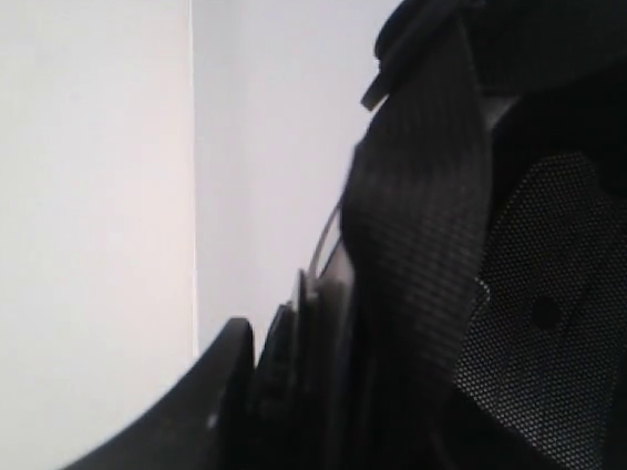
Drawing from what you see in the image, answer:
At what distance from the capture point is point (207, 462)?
69mm

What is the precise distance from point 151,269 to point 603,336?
0.549 metres

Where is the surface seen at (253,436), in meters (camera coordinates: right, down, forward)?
(-0.010, 0.032, 0.089)

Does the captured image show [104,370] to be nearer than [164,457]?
No

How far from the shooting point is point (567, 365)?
0.183 m

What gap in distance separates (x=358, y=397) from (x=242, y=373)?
23 millimetres

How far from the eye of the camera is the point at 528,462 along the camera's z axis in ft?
0.227

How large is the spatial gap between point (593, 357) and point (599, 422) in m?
0.021

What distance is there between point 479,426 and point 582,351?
0.404 ft

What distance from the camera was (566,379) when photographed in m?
0.183

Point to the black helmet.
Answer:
(540, 299)

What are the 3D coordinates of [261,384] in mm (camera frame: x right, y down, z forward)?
(-9, 25, 94)

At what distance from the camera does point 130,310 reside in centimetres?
64.2

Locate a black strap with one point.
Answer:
(420, 222)

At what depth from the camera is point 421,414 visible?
3.17 inches

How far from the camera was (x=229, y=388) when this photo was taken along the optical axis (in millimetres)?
88

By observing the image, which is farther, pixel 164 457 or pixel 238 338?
pixel 238 338

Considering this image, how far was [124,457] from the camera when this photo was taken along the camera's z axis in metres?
0.069

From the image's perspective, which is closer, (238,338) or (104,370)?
(238,338)
